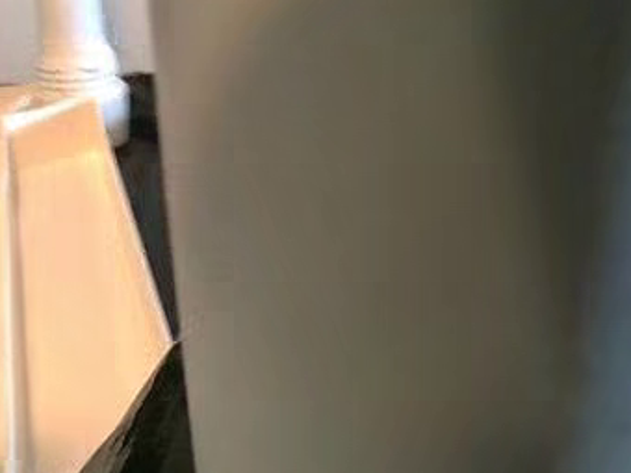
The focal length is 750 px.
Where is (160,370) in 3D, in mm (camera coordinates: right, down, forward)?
(-15, 13, 74)

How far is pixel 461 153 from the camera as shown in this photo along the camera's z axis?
0.044m

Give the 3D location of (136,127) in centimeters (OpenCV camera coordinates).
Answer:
(-13.2, -8.0, 56.1)

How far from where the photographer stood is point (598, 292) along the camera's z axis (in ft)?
0.150

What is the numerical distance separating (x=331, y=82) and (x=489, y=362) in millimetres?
21

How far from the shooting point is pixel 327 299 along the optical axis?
0.051 m

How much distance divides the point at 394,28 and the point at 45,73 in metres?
0.550

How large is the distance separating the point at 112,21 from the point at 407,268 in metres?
0.535

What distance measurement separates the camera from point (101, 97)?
539mm

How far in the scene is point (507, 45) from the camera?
0.042 metres

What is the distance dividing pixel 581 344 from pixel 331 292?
0.017 metres

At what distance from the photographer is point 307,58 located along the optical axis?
0.046 meters

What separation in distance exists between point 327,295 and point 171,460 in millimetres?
25

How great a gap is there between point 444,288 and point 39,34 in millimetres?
551

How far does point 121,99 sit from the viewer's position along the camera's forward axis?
54.6cm

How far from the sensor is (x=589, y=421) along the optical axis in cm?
4.9

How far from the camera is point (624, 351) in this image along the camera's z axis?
0.154 ft

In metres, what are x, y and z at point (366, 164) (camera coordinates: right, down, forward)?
(0.003, -0.004, 0.046)
